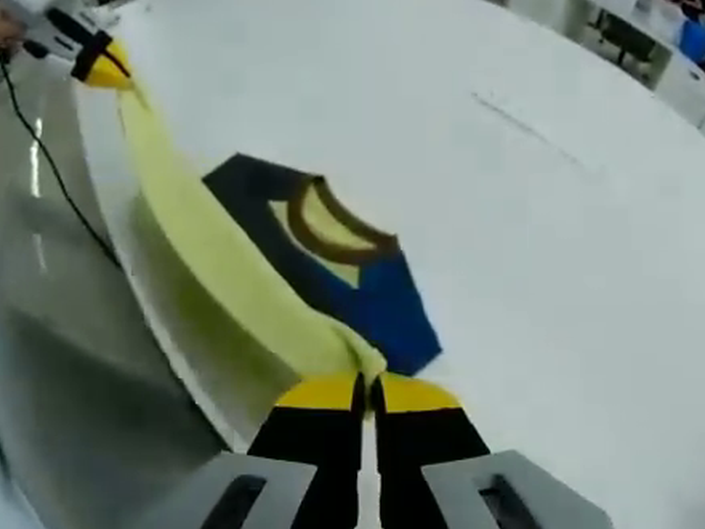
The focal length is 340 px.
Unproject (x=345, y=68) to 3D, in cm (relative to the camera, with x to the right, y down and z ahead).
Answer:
(-1.6, -34.6, 53.1)

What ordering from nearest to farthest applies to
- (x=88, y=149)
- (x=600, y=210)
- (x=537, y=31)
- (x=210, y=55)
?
1. (x=600, y=210)
2. (x=88, y=149)
3. (x=210, y=55)
4. (x=537, y=31)

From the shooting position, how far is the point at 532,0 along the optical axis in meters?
1.48

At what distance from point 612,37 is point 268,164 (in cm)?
314.5

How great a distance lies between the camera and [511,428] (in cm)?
25.7

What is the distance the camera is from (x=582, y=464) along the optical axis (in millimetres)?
229

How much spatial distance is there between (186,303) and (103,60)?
259 millimetres

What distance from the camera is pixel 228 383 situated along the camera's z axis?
0.913 ft

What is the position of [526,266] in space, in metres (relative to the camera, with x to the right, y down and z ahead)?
(0.189, 0.006, 0.337)

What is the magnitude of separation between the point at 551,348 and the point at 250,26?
0.88 metres

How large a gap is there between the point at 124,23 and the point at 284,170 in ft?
3.85

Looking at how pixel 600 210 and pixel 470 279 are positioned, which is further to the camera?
pixel 600 210

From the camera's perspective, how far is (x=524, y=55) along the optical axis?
59.5 centimetres

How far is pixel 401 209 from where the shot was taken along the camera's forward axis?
376mm

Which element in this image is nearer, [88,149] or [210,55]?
[88,149]

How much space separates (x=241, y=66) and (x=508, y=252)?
567 mm

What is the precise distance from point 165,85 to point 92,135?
0.18 metres

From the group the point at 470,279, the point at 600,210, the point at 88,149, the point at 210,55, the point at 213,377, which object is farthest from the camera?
the point at 210,55

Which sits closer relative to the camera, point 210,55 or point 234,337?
point 234,337

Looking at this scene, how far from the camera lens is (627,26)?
5.086ft

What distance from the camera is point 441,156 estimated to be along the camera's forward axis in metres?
0.42

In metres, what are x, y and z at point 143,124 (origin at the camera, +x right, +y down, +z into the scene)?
(-0.186, -0.116, 0.239)

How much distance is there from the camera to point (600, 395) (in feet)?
0.86
